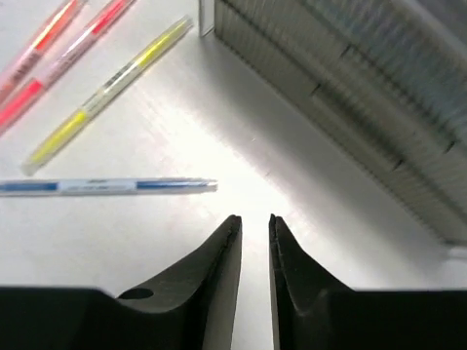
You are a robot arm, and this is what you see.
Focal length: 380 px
To get to the blue pen at <27, 187>, what vertical direction in the photo does the yellow pen at <159, 46> need to move in?

Down

Answer left or right: which side of the blue pen at <27, 187> is the hand on in the photo?

Right

Which horizontal direction does the blue pen at <27, 187> take toward the yellow pen at <159, 46> in this image, right or left?

Right

If the gripper travels 3.5 centimeters the way it's pointing, do its fingertips pass the point level with the blue pen at <27, 187>? Yes or no?

No

If the gripper moves 10 centimeters straight forward, do its fingertips undershoot the position level with the yellow pen at <159, 46>? Yes or no?

Yes

